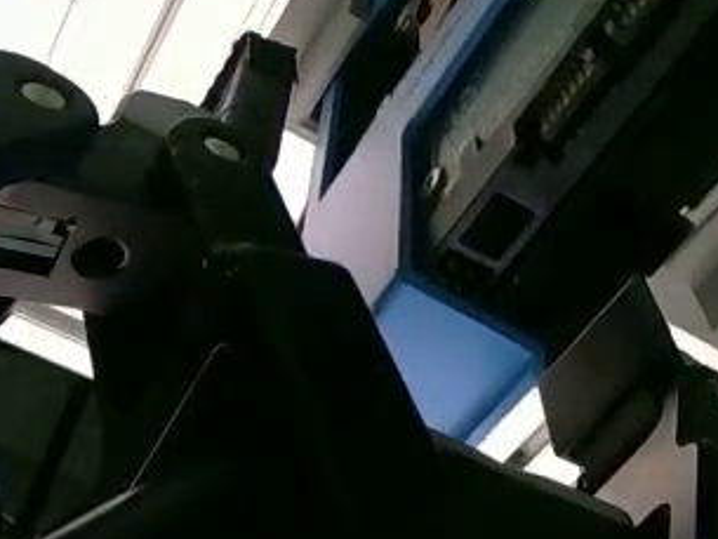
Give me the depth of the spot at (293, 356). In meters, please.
Maybe 0.082 m.

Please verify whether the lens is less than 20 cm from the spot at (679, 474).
Yep.

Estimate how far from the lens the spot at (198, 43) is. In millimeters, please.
260 mm or so.

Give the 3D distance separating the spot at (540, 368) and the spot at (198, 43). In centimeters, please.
Roughly 17.9 cm.

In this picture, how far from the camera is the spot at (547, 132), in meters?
Around 0.105 m.

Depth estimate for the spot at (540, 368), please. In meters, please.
Looks like 0.111 m.

